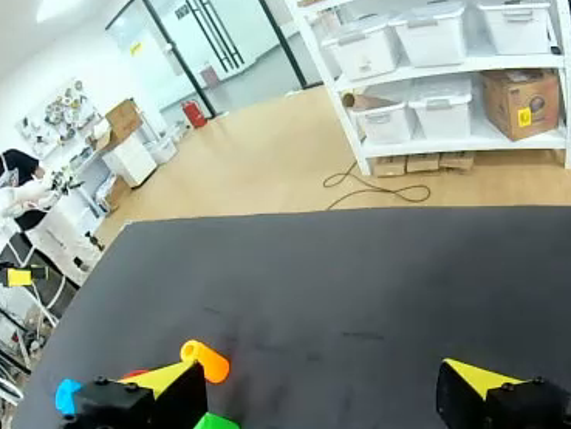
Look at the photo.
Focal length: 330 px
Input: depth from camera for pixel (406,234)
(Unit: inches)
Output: 14.5
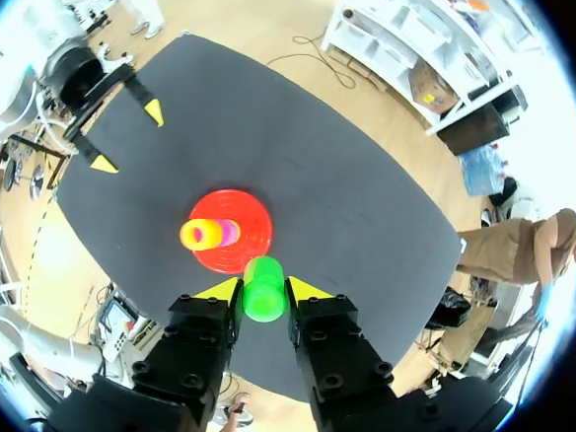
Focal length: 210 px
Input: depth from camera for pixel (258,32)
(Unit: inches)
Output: 47.8
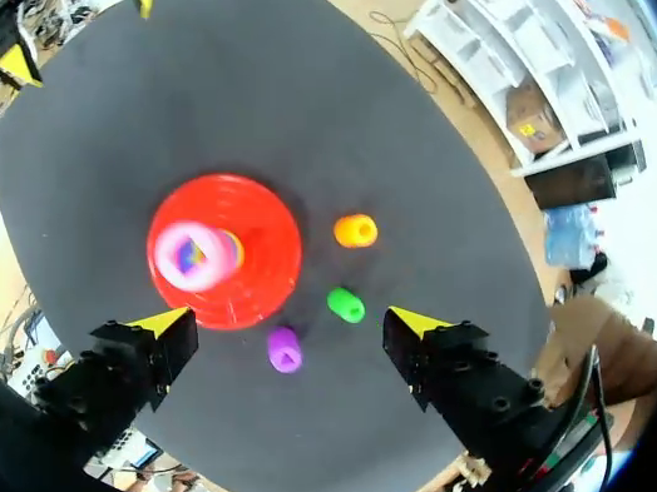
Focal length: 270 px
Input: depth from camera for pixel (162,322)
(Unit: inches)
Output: 3.1
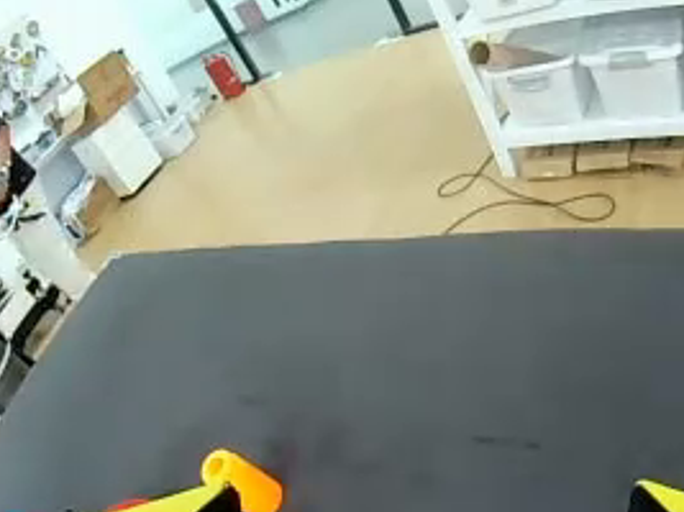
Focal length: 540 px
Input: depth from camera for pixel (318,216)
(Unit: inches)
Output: 87.6
